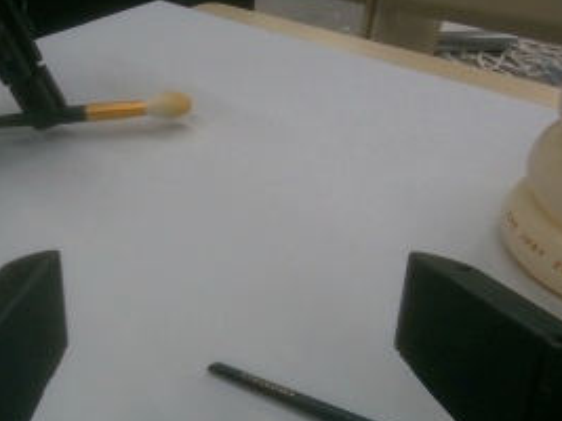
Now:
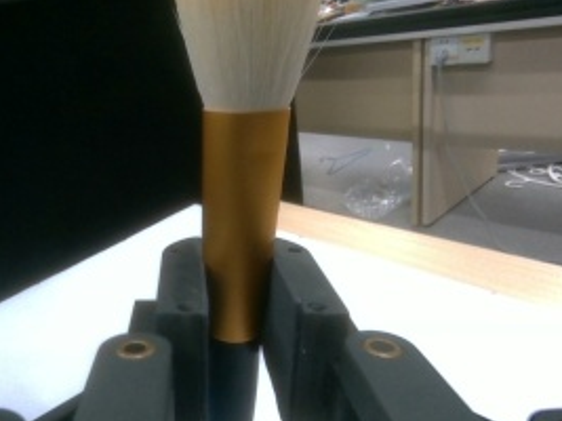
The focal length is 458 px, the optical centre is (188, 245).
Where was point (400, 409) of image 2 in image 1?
on the gripper
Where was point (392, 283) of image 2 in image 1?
[360, 66]
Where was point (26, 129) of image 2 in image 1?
out of view
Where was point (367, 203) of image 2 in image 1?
hidden
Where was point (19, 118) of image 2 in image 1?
out of view
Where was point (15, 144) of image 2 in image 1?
out of view
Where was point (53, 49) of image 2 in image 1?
out of view
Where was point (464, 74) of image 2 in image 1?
out of view
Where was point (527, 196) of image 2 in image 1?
hidden
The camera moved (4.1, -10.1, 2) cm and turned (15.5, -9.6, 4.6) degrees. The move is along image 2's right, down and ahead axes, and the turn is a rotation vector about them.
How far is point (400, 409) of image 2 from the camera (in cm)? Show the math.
Match in image 1: it moves with the camera, so can't triangulate
Depth by eye ≈ 5.8 cm
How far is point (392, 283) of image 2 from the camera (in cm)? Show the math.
Match in image 1: (360, 66)
Lens distortion: small
With the camera's turn undone = (360, 66) rotated by (-15.5, 9.6, -4.6) degrees = (428, 174)
Parallax in y = 174 − 283 = -109 px
Pixels from centre = 174 − 245 = -71 px
Depth = (focal length × move down − pixels from centre × move ahead) ÷ parallax = (458 × (-10.1) − (-71) × 2) ÷ (-109) = (-4625.8 − (-142)) ÷ (-109) = -4483.8 ÷ (-109) = 41.1 cm
